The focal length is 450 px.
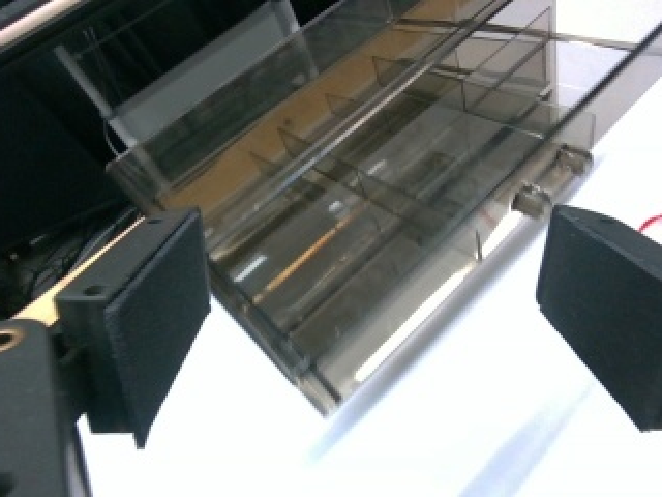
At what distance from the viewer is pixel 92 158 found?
1583mm

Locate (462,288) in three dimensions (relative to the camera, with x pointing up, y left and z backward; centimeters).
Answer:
(-2.2, -7.2, -24.4)

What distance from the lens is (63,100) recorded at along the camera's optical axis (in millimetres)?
1476

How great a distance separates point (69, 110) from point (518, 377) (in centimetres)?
168.8

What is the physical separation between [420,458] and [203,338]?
157 mm

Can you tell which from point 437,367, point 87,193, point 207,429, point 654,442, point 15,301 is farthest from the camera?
point 87,193

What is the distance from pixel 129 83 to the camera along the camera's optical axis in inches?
64.35

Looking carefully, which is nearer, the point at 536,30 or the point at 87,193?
the point at 536,30

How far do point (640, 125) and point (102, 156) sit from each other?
1698mm

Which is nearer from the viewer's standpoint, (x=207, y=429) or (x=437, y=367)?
(x=437, y=367)

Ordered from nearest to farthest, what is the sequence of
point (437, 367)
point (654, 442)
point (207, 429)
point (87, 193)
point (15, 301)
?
1. point (654, 442)
2. point (437, 367)
3. point (207, 429)
4. point (15, 301)
5. point (87, 193)

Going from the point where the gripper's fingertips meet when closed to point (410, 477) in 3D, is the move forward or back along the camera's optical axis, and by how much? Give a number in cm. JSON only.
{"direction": "forward", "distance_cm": 7.9}

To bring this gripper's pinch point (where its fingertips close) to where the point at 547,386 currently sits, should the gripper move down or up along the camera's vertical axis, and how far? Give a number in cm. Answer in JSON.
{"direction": "down", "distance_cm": 5.9}

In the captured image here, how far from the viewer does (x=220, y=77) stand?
1.76m

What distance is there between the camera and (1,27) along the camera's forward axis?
3.467 ft

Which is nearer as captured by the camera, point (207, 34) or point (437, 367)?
point (437, 367)

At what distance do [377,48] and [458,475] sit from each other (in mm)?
266

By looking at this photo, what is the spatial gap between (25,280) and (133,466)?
1.69m

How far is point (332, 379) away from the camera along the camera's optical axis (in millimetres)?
148

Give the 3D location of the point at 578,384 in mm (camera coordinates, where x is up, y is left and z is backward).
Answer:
(-59, -107, -190)

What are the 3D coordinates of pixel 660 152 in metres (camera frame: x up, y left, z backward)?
(0.057, -0.195, -0.258)

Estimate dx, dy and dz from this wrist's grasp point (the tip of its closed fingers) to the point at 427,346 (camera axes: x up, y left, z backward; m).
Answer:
(-0.048, -0.036, -0.117)

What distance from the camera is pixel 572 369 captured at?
0.640 ft

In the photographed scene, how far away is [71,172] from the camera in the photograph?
158.3cm

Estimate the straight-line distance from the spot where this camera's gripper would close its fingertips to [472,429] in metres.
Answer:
0.12

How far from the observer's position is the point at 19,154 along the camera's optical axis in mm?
1495

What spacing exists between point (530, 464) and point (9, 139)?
69.17 inches
